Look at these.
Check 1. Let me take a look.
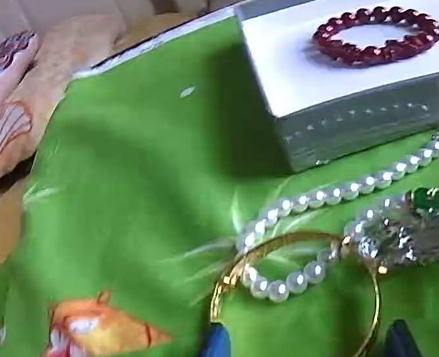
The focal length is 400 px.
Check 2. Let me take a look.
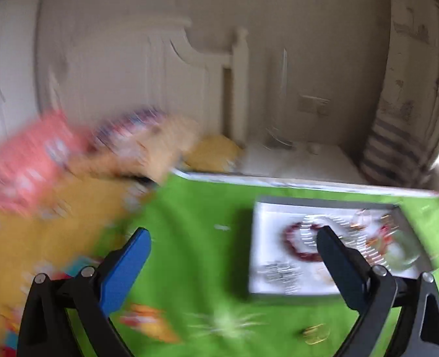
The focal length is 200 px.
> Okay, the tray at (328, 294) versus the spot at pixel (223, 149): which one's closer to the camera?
The tray at (328, 294), it seems.
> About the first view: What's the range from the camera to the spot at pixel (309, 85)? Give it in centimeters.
Maybe 22.6 cm.
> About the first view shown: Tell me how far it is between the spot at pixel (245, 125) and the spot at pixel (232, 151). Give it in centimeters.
They're about 2.2 cm apart.
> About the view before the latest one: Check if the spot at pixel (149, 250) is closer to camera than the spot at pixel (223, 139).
Yes
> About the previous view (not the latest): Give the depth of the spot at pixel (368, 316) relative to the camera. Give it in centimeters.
The depth is 12.2 cm.
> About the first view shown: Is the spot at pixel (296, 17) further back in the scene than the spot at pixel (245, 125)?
Yes
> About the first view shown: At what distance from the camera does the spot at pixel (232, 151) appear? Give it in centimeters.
The camera is 21.2 cm from the spot at pixel (232, 151).
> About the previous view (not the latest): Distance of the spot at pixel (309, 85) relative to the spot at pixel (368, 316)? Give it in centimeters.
14.5 cm or so.
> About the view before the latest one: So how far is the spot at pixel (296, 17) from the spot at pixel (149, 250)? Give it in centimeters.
Approximately 20.7 cm.
